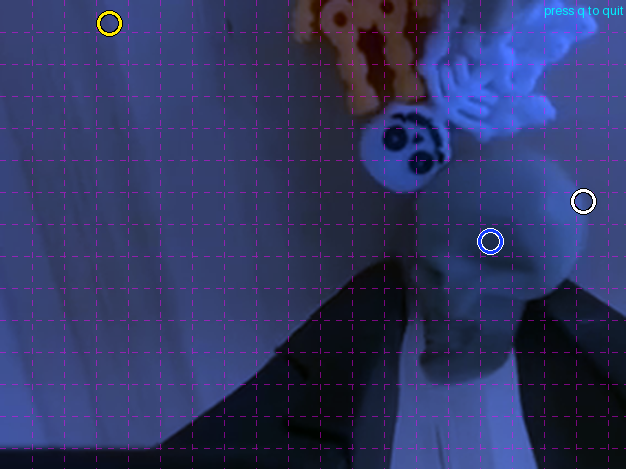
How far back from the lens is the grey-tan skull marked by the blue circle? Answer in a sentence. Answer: Its depth is about 89 millimetres.
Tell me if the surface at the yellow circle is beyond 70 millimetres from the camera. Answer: yes
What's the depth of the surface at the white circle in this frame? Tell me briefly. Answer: 101 millimetres, roughly.
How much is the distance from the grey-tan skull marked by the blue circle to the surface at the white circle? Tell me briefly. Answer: Looks like 21 millimetres.
